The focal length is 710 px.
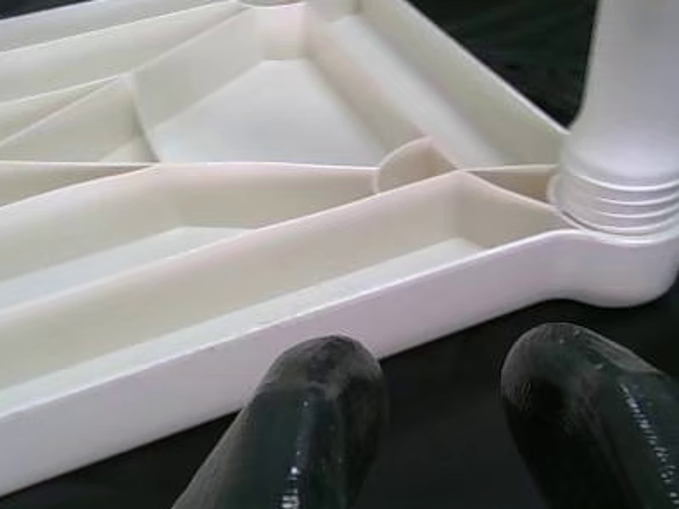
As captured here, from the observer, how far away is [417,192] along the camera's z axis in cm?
26.6

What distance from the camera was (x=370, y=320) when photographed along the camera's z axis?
0.22 m

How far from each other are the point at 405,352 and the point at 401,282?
0.03 m

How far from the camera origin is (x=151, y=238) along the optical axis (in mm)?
284

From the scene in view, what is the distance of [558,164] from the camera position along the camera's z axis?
0.26 m

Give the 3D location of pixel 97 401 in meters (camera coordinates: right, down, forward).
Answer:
(-0.068, 0.042, 0.200)

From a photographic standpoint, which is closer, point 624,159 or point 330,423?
point 330,423

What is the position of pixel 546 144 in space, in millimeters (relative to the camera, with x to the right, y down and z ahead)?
(83, -44, 281)

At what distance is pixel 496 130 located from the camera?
1.016 ft

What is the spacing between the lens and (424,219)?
0.27 m

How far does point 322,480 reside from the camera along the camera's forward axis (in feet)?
0.21

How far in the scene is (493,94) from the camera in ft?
1.03

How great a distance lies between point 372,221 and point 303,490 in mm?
206

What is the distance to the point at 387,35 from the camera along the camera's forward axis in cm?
41.5

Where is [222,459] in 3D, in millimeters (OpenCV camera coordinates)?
(-11, 20, 67)

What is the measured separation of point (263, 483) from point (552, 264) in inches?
7.75

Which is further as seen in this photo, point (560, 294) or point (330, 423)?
point (560, 294)

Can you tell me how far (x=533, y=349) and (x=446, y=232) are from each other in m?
0.19

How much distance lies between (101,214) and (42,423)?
0.10 metres

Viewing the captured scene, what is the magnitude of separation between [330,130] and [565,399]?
0.30 meters
